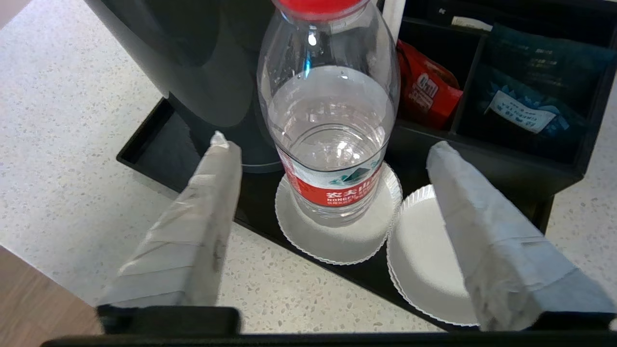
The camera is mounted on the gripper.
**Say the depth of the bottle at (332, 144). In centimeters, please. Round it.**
14 cm

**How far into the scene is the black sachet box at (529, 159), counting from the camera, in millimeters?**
202 mm

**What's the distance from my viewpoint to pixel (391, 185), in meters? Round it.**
0.25 m

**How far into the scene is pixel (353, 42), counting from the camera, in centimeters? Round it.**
11 cm

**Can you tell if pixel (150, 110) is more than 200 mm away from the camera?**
yes

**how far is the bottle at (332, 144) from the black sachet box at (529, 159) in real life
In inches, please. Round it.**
6 in

